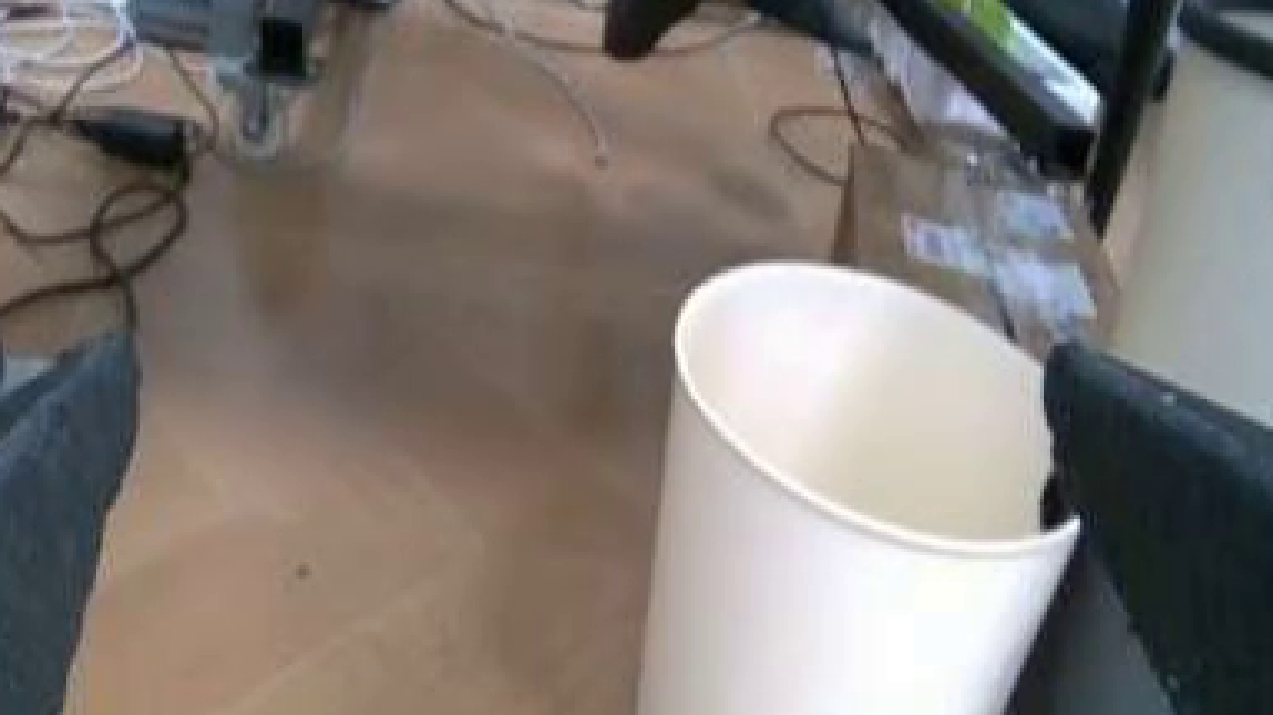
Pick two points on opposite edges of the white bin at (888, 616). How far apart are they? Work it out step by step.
Real size ≈ 19.2 cm
Endpoints: (653, 593), (1033, 631)
Size in the image = sqrt((1033 - 653)^2 + (631 - 593)^2) = 382 px
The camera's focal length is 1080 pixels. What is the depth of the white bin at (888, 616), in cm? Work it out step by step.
Distance from the camera = focal length * real size / size in the image = 1080 * 19.2 / 382 = 54.3 cm
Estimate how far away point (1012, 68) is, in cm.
145.1
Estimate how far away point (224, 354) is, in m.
1.02
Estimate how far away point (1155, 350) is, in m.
0.52
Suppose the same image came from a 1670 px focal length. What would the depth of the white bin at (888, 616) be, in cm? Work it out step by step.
Distance from the camera = focal length * real size / size in the image = 1670 * 19.2 / 382 = 83.9 cm
